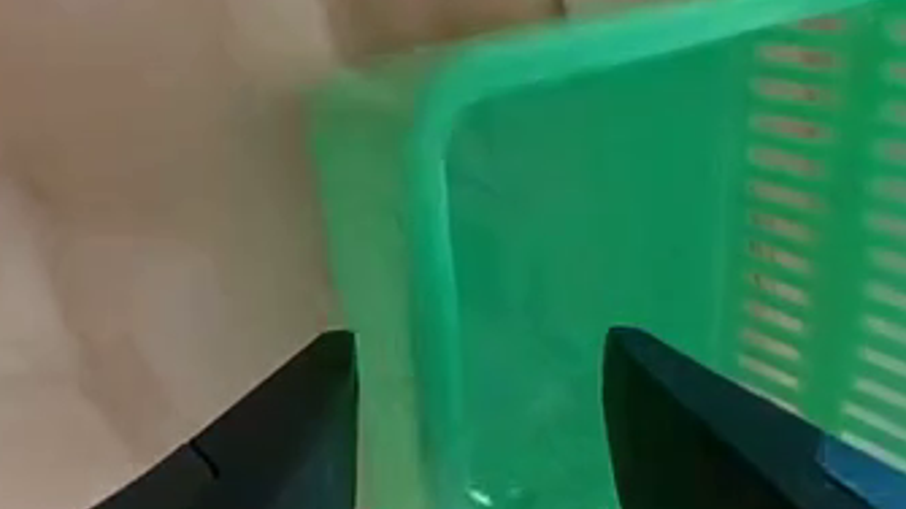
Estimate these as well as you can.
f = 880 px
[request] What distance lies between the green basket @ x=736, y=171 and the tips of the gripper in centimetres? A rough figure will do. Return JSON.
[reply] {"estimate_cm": 10}
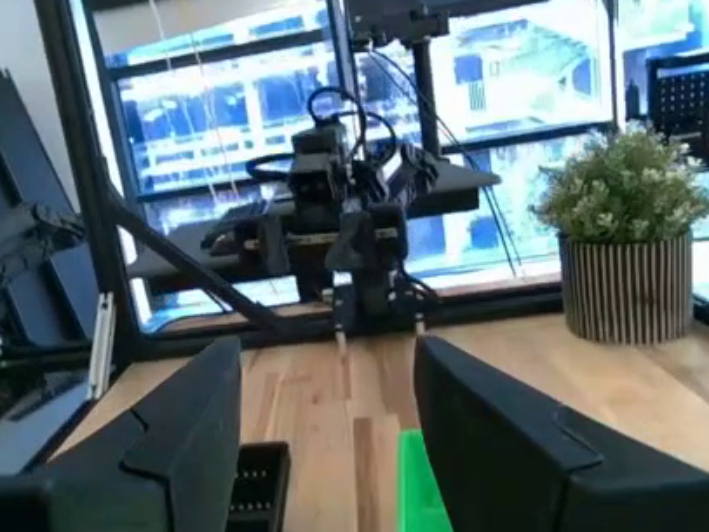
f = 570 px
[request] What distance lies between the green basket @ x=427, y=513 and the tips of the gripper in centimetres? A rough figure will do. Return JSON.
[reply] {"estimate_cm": 35}
